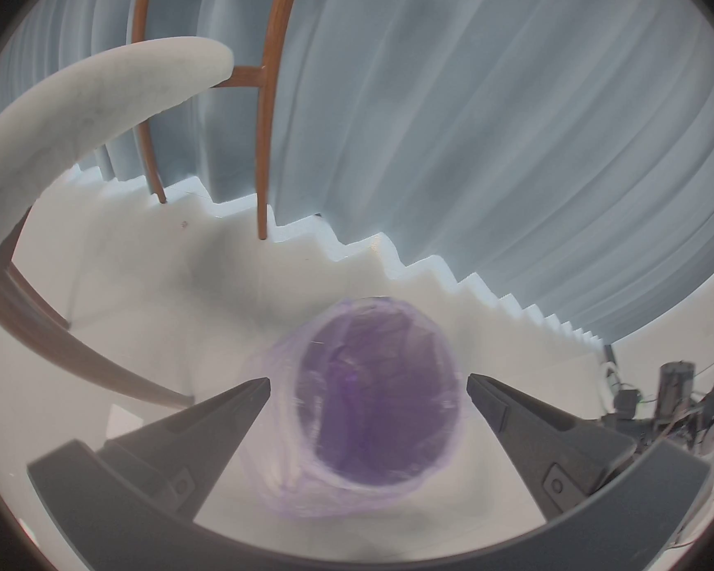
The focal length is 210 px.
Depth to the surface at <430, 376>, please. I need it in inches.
12.5 inches.
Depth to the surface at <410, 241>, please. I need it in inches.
23.3 inches.
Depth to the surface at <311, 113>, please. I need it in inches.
12.9 inches.
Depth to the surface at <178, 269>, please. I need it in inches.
16.3 inches.
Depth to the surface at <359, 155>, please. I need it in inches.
16.5 inches.
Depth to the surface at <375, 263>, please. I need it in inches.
25.0 inches.
